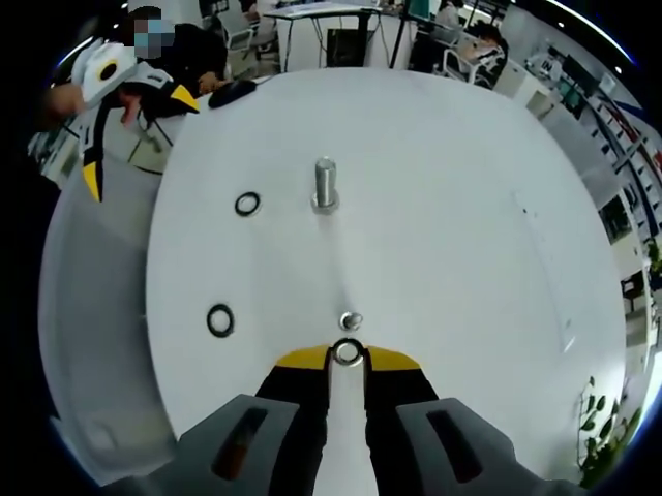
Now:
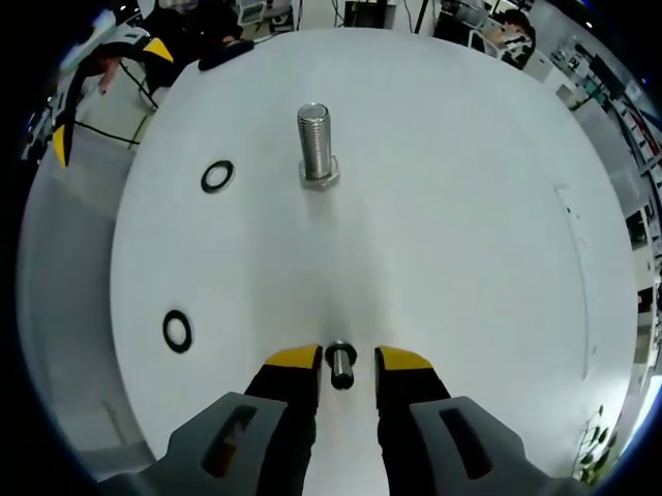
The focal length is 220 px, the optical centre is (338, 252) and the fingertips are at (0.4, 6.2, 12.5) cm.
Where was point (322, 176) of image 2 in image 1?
[329, 203]
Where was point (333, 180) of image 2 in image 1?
[336, 205]
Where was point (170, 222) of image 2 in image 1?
[208, 239]
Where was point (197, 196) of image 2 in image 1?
[230, 219]
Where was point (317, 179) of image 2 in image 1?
[325, 206]
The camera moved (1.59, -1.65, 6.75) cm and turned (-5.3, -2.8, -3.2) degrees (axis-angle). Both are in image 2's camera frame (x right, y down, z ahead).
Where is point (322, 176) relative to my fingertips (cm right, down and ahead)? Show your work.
Same point in image 1: (329, 203)
Lens distortion: small
Corrected for the turn = (329, 203) rotated by (5.3, 2.8, 3.2) degrees = (343, 181)
Disparity in x = 343 − 322 = 21 px
Pixels from centre = 343 − 338 = 5 px
Depth = (focal length × move right − pixels from centre × move ahead) ÷ disparity = (220 × 1.59 − 5 × 6.75) ÷ 21 = (349.8 − 33.75) ÷ 21 = 316.05 ÷ 21 = 15.1 cm
Right of the camera ≈ -1.2 cm
Down from the camera ≈ -5.5 cm
Offset = (right, down, depth) − fingertips = (-1.2, -5.5, 15.1) − (0.4, 6.2, 12.5) = (-1.6, -11.7, 2.6) cm
If I closed now, would that point be between the fingertips? no
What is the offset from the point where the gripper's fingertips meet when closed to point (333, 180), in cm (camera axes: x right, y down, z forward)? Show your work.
Same point in image 1: (336, 205)
Lens distortion: small
Corrected for the turn = (336, 205) rotated by (5.3, 2.8, 3.2) degrees = (350, 183)
Disparity in x = 350 − 333 = 17 px
Pixels from centre = 350 − 338 = 12 px
Depth = (focal length × move right − pixels from centre × move ahead) ÷ disparity = (220 × 1.59 − 12 × 6.75) ÷ 17 = (349.8 − 81) ÷ 17 = 268.8 ÷ 17 = 15.8 cm
Right of the camera ≈ -0.4 cm
Down from the camera ≈ -5.4 cm
Offset = (right, down, depth) − fingertips = (-0.4, -5.4, 15.8) − (0.4, 6.2, 12.5) = (-0.8, -11.6, 3.3) cm
If I closed now, would that point be between the fingertips? no
